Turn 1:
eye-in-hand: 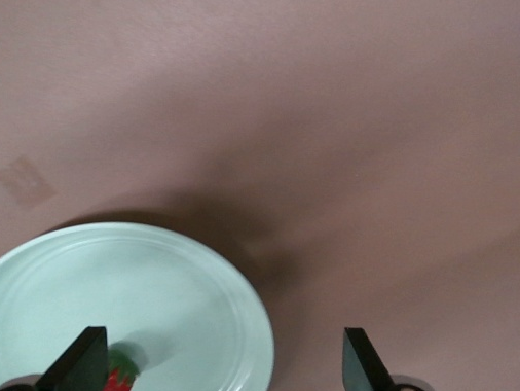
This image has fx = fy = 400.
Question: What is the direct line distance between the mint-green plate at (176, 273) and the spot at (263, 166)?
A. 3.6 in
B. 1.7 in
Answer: A

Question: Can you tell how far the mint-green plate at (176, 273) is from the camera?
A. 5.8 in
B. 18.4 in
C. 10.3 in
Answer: C

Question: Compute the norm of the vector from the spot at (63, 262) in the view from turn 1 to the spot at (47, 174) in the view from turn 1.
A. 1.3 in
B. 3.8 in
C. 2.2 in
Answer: C

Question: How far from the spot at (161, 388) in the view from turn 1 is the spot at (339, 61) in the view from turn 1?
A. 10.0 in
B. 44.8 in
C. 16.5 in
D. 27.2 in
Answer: A

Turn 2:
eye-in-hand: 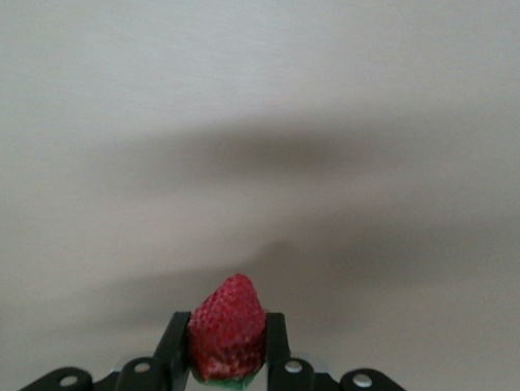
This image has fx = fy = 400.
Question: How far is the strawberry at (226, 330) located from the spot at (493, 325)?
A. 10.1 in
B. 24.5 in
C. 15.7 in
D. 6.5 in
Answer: D

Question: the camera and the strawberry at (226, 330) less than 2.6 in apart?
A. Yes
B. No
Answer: B

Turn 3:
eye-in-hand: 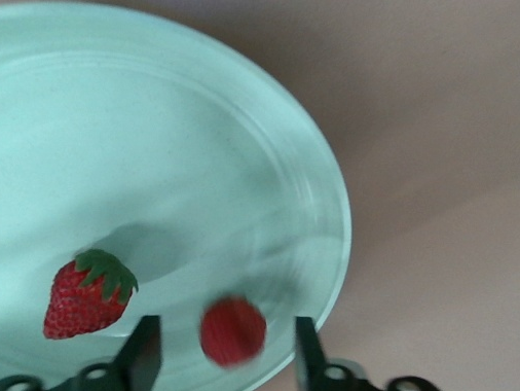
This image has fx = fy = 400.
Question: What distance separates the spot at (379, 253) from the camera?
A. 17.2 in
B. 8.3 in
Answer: B

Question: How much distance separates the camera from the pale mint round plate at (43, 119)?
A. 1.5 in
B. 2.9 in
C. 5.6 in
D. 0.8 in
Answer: C

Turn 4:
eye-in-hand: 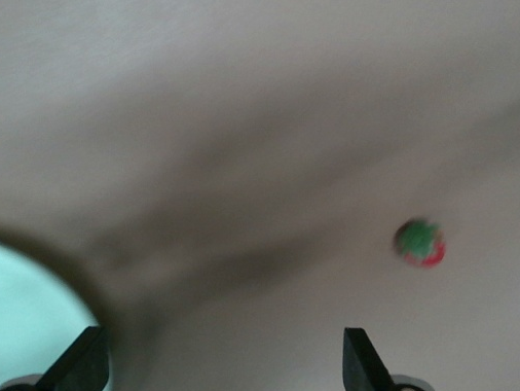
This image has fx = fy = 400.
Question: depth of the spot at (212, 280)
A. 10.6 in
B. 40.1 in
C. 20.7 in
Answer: A

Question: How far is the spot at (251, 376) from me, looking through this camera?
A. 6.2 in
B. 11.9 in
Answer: B

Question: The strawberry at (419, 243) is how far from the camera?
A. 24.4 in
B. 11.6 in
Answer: B

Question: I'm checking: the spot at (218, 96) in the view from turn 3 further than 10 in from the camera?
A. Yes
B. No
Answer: B

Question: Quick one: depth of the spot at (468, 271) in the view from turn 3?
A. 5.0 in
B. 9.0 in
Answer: B

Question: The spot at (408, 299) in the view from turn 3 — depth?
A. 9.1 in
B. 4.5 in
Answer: A

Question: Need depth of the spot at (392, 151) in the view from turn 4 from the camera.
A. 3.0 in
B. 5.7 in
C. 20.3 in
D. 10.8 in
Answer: D

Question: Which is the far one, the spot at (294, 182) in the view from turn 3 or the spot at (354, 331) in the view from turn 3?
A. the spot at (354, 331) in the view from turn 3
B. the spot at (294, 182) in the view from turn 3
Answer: A

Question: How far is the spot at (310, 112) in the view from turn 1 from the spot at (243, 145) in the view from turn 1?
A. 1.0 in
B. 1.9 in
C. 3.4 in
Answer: B

